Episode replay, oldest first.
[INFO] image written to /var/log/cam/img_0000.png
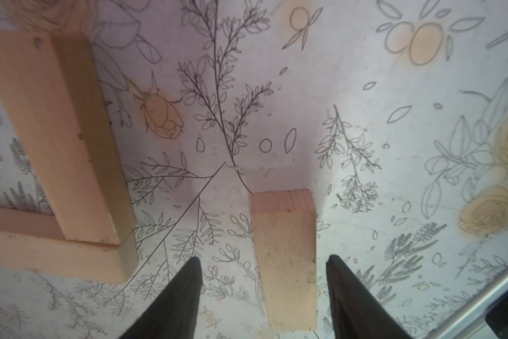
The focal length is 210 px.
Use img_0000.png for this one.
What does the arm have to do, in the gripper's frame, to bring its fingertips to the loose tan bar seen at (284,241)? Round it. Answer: right: 1 cm, then up: 1 cm, then forward: 1 cm
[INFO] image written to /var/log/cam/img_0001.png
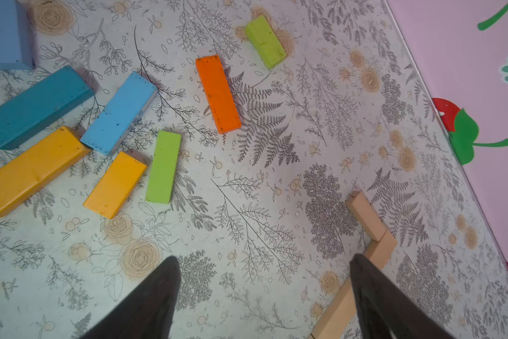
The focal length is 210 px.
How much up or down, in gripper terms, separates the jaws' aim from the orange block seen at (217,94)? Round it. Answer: up: 3 cm
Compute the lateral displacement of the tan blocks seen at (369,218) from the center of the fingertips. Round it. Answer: right: 16 cm
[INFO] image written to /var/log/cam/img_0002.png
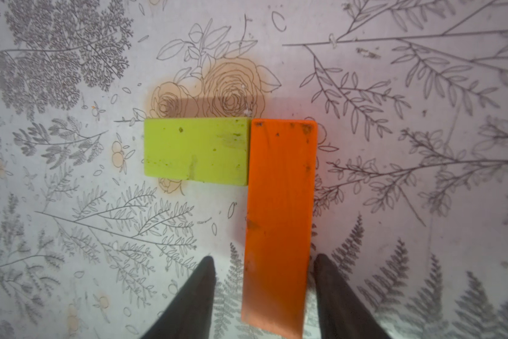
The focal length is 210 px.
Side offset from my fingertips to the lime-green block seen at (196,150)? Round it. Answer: left: 3 cm
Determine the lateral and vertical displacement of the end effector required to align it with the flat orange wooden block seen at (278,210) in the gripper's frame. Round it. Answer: right: 1 cm, then up: 3 cm
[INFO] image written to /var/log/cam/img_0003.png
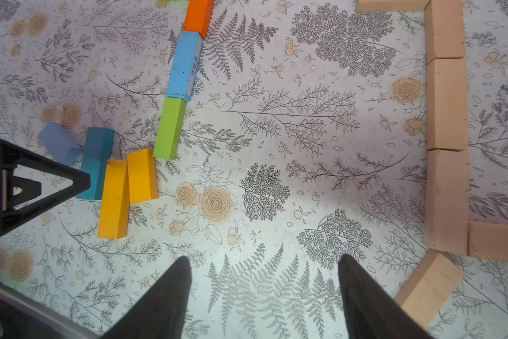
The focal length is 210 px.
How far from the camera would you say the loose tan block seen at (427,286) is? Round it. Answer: 19 cm
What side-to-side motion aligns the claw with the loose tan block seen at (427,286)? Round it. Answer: right: 15 cm
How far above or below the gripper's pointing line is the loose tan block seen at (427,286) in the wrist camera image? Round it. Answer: down: 10 cm
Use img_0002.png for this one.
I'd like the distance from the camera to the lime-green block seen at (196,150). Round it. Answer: 10 cm
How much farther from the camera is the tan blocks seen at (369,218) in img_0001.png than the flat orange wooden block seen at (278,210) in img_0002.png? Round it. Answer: 23 cm
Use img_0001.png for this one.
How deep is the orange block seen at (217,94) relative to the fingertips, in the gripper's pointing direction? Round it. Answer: 20 cm
